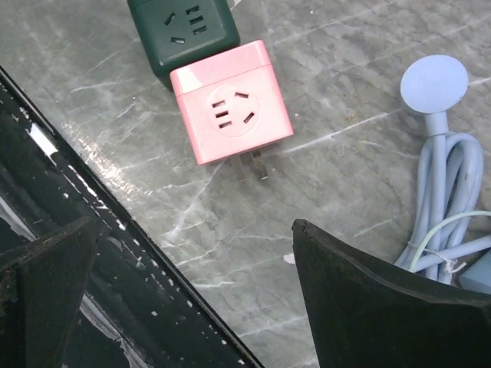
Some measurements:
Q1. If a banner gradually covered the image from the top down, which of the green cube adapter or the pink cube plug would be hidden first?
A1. The green cube adapter.

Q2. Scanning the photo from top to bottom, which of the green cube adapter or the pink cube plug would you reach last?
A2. The pink cube plug.

